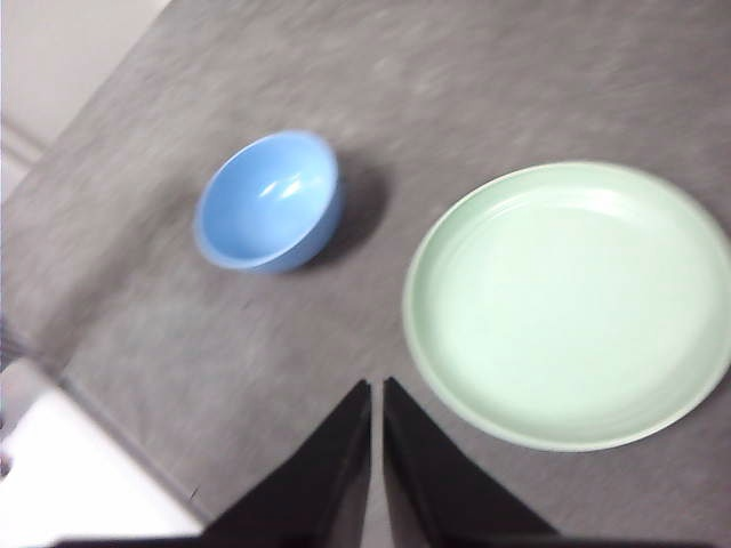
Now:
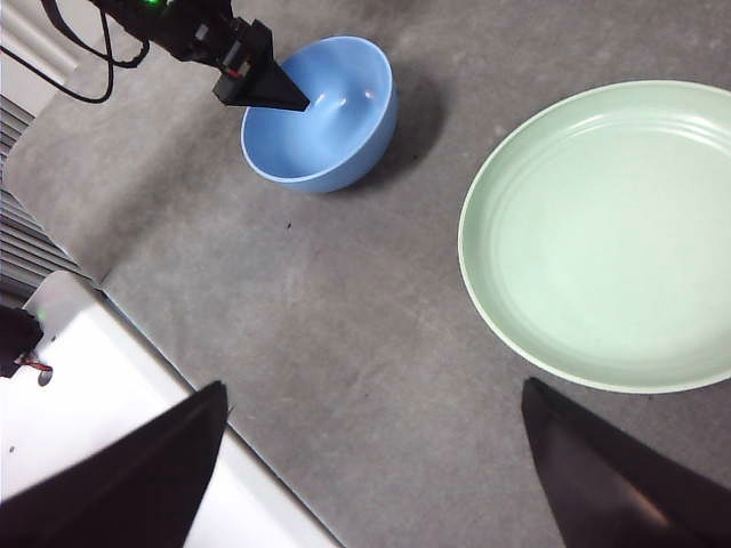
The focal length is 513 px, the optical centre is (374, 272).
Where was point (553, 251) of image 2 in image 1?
[492, 316]
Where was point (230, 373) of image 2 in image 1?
[193, 454]
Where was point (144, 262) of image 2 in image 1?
[104, 349]
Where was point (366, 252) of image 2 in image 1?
[322, 327]
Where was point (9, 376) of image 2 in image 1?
out of view
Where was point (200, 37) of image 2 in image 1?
moved
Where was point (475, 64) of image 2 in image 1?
[412, 151]
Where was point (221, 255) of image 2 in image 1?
[181, 337]
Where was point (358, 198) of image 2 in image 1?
[312, 275]
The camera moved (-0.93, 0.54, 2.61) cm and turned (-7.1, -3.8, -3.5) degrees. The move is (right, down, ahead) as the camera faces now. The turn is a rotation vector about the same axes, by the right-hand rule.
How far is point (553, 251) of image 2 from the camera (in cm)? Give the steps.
In image 1: (492, 316)
Lens distortion: small
Without the rotation = (492, 316) rotated by (7.1, 3.8, 3.5) degrees = (527, 261)
Disparity in x = 527 - 553 = -26 px
Pixels from centre = 527 - 374 = 153 px
Depth = (focal length * move right - pixels from centre * move ahead) / disparity = (513 * (-0.93) - 153 * 2.61) / (-26) = (-477.09 - 399.33) / (-26) = -876.42 / (-26) = 33.7 cm
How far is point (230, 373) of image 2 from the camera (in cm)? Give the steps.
In image 1: (193, 454)
Lens distortion: small
Without the rotation = (193, 454) rotated by (7.1, 3.8, 3.5) degrees = (228, 373)
Disparity in x = 228 - 230 = -2 px, too small to triangulate
Depth: about 40.8 cm
